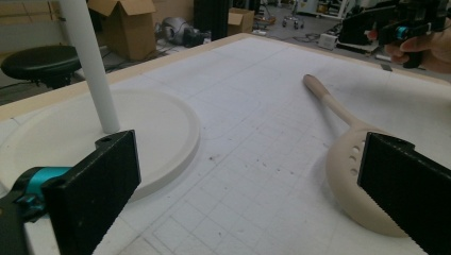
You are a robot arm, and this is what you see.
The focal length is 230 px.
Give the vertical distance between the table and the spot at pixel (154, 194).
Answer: around 0 millimeters
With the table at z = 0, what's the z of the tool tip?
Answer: around 111 millimeters
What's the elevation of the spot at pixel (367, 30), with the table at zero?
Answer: around 104 millimeters
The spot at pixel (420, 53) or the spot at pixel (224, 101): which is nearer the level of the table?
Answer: the spot at pixel (224, 101)
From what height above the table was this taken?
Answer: around 183 millimeters
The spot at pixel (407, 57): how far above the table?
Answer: around 80 millimeters
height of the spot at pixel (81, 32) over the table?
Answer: around 124 millimeters
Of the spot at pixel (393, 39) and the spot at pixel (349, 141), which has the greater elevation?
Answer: the spot at pixel (393, 39)
